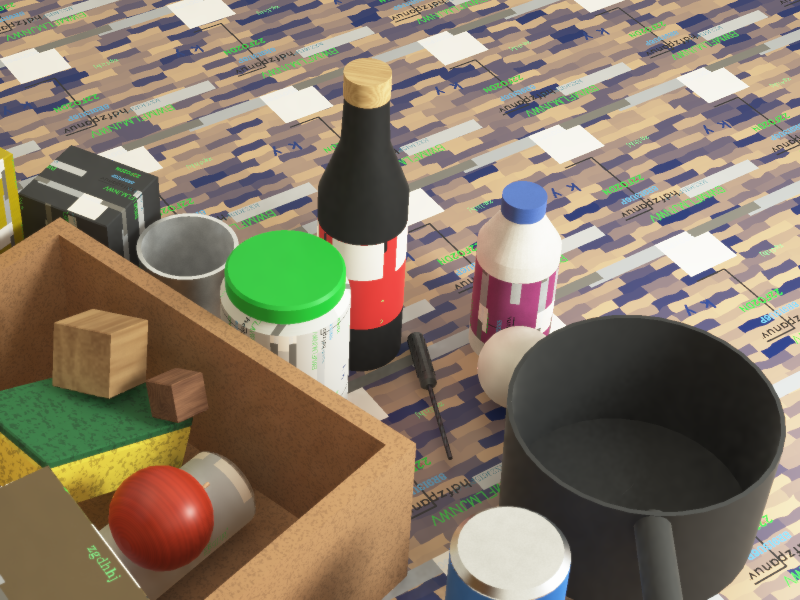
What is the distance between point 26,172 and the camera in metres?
1.369

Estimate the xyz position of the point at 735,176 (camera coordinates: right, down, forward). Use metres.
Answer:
(0.267, -0.098, 1.402)

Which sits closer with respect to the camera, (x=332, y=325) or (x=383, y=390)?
(x=332, y=325)

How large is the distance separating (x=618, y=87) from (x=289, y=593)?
2.180 feet

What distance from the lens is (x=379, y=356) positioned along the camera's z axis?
1.218 meters

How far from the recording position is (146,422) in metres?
1.063

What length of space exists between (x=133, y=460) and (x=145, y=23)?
0.582 meters

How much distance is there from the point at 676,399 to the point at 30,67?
0.634 metres

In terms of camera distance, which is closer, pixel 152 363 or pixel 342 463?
pixel 342 463

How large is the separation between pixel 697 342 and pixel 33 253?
1.406ft

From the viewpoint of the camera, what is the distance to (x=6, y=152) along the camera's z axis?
1112 millimetres

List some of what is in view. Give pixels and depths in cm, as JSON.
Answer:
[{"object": "screwdriver", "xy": [426, 377], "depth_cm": 120.4}, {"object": "cube", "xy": [177, 395], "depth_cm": 105.1}]

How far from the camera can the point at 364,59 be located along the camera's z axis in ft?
3.603

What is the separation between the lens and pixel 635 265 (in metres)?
1.317

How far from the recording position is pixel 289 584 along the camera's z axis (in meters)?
0.965

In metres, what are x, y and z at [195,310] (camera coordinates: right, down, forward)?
(-0.126, 0.006, 1.086)

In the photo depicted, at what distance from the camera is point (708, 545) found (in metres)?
1.041

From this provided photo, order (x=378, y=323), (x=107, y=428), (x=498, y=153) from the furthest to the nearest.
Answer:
(x=498, y=153) → (x=378, y=323) → (x=107, y=428)
